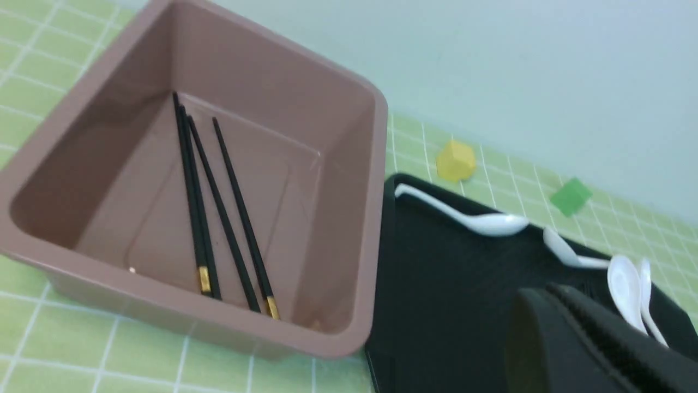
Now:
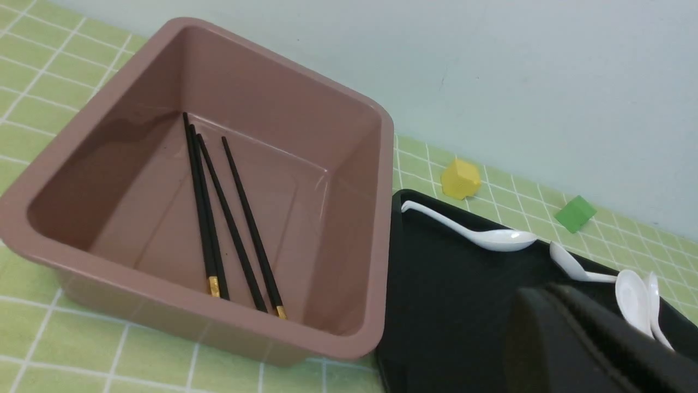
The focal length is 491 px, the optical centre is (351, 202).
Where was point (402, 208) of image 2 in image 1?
[396, 193]
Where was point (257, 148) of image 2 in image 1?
[250, 130]
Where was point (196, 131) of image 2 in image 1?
[186, 112]
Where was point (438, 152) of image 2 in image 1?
[435, 132]
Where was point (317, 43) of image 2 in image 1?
[312, 19]
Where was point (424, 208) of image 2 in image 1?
[418, 193]
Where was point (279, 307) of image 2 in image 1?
[270, 297]
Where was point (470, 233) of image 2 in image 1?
[463, 218]
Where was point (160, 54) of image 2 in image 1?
[147, 36]
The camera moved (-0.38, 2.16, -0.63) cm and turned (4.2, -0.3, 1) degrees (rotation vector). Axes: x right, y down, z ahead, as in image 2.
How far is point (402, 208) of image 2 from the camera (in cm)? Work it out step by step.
Match in image 1: (396, 193)
Lens distortion: small
With the camera's turn undone = (396, 193) rotated by (-4.2, 0.3, -1) degrees = (399, 228)
Parallax in y = 228 - 208 = 20 px
Pixels from centre = 228 - 202 = 26 px
Depth = (focal length · move down - pixels from centre · move ahead) / parallax = (491 · 2.16 - 26 · (-0.63)) / 20 = (1060.56 - (-16.38)) / 20 = 1076.94 / 20 = 53.8 cm
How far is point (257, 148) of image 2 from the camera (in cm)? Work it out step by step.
Match in image 1: (250, 130)
Lens distortion: small
With the camera's turn undone = (250, 130) rotated by (-4.2, 0.3, -1) degrees = (253, 168)
Parallax in y = 168 - 148 = 20 px
Pixels from centre = 168 - 202 = -34 px
Depth = (focal length · move down - pixels from centre · move ahead) / parallax = (491 · 2.16 - (-34) · (-0.63)) / 20 = (1060.56 - 21.42) / 20 = 1039.14 / 20 = 52.0 cm
